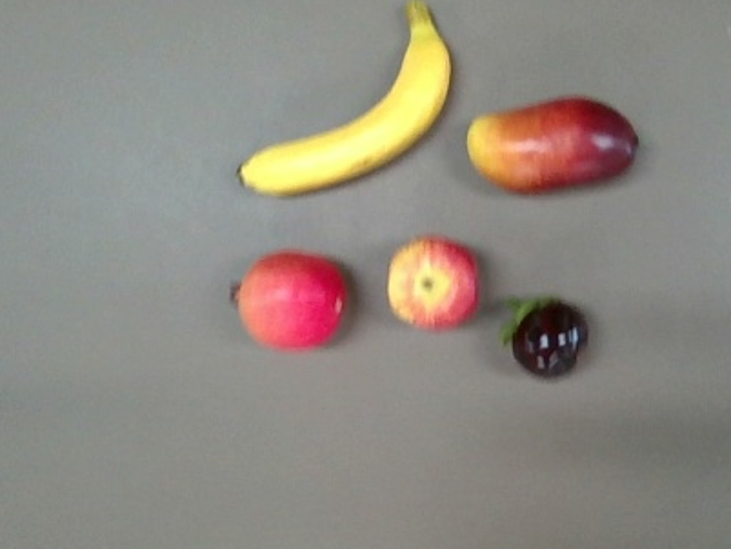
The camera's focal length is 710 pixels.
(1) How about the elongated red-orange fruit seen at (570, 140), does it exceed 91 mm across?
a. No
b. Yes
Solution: a
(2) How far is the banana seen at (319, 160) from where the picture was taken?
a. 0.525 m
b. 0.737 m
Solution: a
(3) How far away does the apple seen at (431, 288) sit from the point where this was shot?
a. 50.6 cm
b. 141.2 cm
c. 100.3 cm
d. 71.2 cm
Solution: a
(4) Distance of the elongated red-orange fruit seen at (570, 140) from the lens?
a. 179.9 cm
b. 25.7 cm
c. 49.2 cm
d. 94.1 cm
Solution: c
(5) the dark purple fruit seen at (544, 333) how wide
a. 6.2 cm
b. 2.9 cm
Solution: a
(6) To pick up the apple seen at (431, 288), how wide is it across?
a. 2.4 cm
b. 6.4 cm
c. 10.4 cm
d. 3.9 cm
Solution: b
